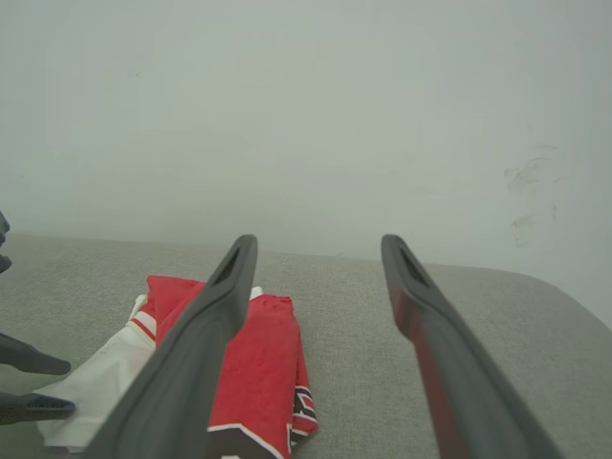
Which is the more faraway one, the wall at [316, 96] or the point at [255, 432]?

The farther one is the wall at [316, 96].

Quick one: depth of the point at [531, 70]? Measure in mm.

It's roughly 500 mm from the lens.

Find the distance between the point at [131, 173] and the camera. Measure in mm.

Its depth is about 639 mm.

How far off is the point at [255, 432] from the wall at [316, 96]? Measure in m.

Best guess: 0.516 m.

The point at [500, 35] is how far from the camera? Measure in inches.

19.1 in.

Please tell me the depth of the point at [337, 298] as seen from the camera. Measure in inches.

Looks like 14.4 in.

